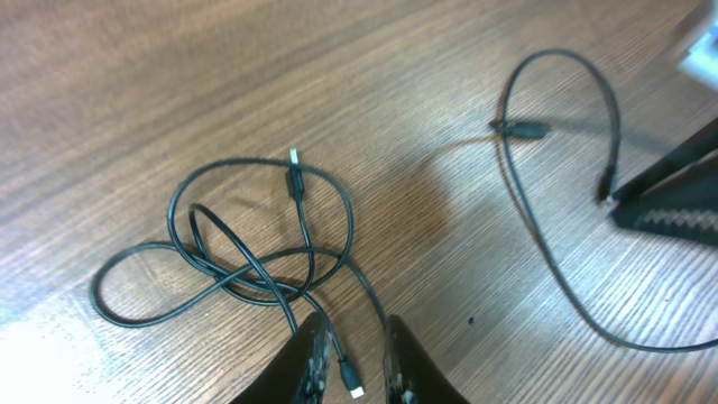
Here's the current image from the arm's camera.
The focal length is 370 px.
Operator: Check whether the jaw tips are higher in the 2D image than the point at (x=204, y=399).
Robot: Yes.
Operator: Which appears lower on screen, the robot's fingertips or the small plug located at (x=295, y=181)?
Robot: The robot's fingertips are lower in the frame.
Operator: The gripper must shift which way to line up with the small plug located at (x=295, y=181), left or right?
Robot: With the gripper as reference, the small plug located at (x=295, y=181) sits to the left.
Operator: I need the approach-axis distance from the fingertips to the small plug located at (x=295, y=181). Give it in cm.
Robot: In the gripper's forward direction, the gap from the tips to the small plug located at (x=295, y=181) measures 13.7 cm.
